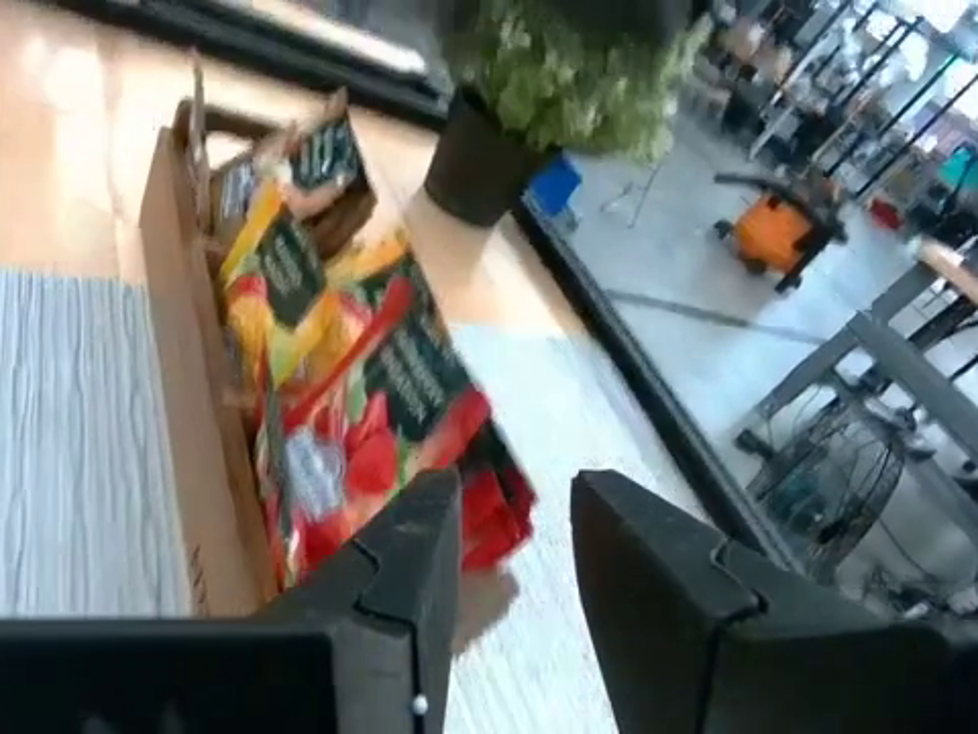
alignment move for the potted plant? Answer in centimetres.
Answer:
right 5.4 cm, up 7.5 cm
how far in front of the tool tip is the potted plant, along the approach
Answer in centimetres.
Answer:
31.1 cm
